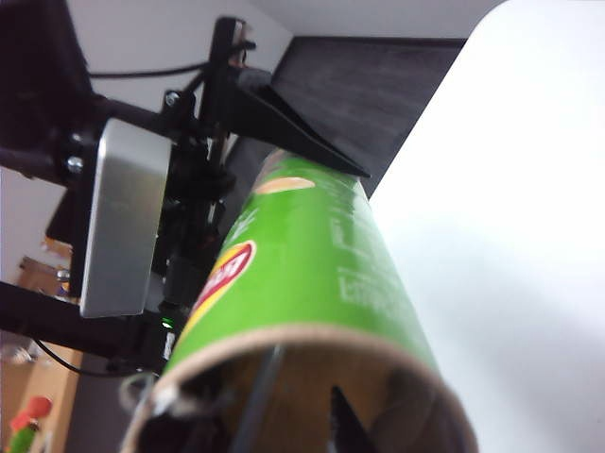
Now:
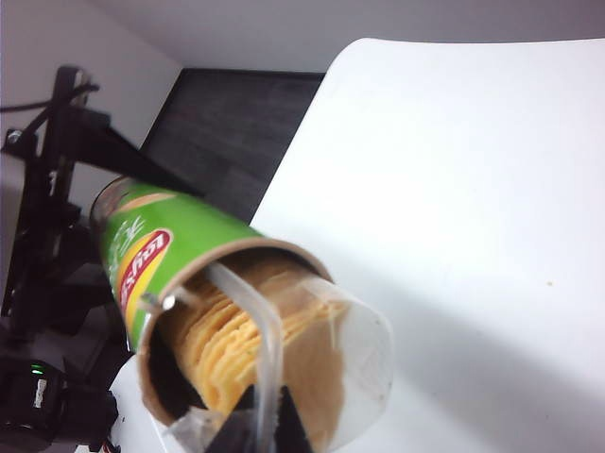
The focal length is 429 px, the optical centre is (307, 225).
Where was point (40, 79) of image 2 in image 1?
[164, 48]
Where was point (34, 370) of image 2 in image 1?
[164, 323]
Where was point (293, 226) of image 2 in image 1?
[420, 207]
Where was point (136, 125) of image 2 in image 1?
hidden
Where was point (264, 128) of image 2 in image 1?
[373, 98]
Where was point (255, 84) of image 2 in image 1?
[367, 51]
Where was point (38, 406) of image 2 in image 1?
[166, 357]
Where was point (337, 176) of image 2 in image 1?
[478, 154]
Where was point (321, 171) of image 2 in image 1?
[457, 147]
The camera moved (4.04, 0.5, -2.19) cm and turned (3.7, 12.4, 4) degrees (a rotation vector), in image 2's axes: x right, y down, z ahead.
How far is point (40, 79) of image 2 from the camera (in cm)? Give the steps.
Match in image 1: (164, 48)
Lens distortion: small
Corrected for the turn = (164, 48) rotated by (-3.7, -12.4, -4) degrees = (44, 77)
Disparity in x = 44 - 40 = 4 px, too small to triangulate
Estimated depth ≈ 257.3 cm
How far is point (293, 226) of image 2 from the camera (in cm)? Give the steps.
Match in image 1: (420, 207)
Lens distortion: small
Corrected for the turn = (420, 207) rotated by (-3.7, -12.4, -4) degrees = (324, 231)
Disparity in x = 324 - 293 = 31 px
Pixels from centre = 324 - 307 = 17 px
Depth = (focal length * move right - pixels from centre * move ahead) / disparity = (429 * 4.04 - 17 * (-2.19)) / 31 = (1733.16 - (-37.23)) / 31 = 1770.39 / 31 = 57.1 cm
